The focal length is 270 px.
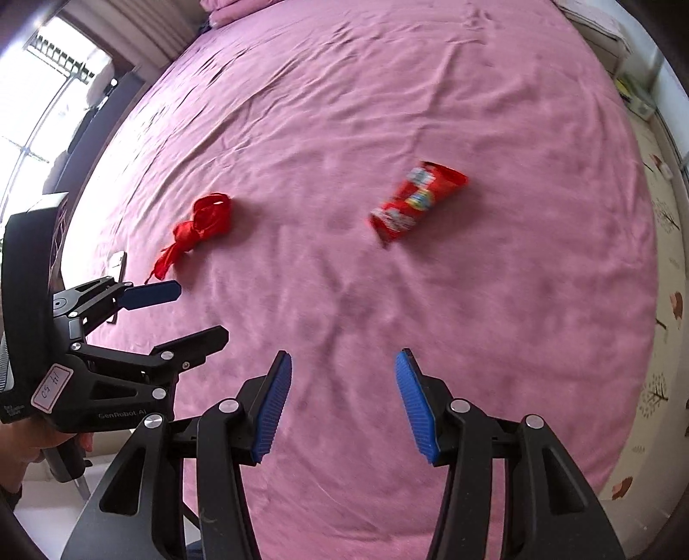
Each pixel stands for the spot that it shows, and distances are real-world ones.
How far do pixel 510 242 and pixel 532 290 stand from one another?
0.162ft

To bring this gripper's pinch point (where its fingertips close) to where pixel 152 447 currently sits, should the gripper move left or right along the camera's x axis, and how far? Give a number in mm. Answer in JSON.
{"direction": "left", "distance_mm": 56}

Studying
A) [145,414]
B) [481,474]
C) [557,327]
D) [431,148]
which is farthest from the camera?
[431,148]

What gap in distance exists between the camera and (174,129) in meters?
0.48

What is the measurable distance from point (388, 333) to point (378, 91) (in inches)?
12.81

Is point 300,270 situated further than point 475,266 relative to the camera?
Yes

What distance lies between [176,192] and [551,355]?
1.918 ft

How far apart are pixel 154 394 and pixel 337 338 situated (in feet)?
0.56

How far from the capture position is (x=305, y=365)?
24.4cm

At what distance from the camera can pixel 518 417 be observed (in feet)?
0.57

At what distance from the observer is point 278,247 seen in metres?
0.29

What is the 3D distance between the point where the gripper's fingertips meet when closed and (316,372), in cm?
12.0

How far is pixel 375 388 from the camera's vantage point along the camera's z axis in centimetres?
22.1

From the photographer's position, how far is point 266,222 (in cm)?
30.0

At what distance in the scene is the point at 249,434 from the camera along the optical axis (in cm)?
6.8

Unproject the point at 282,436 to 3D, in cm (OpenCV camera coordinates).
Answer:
(-6.1, 15.1, 23.6)

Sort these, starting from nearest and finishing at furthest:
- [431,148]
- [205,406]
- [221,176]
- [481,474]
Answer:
[481,474], [431,148], [205,406], [221,176]

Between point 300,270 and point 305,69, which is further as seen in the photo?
point 305,69

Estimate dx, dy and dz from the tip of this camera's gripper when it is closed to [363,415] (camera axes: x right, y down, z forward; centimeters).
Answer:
(1.8, 7.6, 8.8)

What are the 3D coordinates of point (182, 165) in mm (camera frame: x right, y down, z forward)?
(-313, -242, 406)

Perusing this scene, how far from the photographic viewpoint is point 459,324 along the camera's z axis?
0.21 meters

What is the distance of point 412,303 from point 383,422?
10.9cm

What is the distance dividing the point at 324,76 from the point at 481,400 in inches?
19.75

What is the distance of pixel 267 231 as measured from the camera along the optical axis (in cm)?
29.7

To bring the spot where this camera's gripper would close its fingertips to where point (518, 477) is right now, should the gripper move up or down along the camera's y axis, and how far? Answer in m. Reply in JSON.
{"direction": "down", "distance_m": 0.018}

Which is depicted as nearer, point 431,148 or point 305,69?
point 431,148

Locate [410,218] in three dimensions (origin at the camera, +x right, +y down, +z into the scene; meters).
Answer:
(0.059, -0.062, 0.222)
